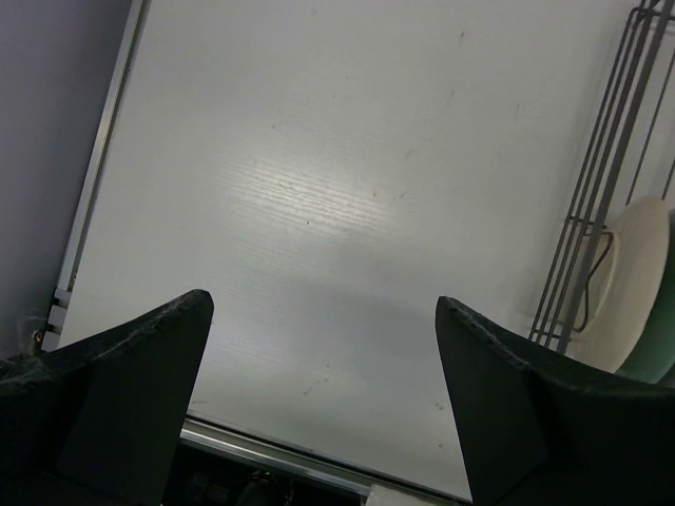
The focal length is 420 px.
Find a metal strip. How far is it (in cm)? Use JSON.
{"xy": [76, 239], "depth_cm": 41.9}
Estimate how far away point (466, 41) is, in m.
0.387
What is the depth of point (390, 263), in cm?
40.3
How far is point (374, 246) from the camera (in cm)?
40.3
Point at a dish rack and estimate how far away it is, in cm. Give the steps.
Pixel: (650, 21)
Edge pixels: (581, 165), (638, 183)
Apparent size = √((638 - 581)² + (183 - 165)²) = 60 px
Physical size ≈ 5.5 cm
Depth = focal length × physical size / apparent size = 420 × 5.5 / 60 = 38.5 cm
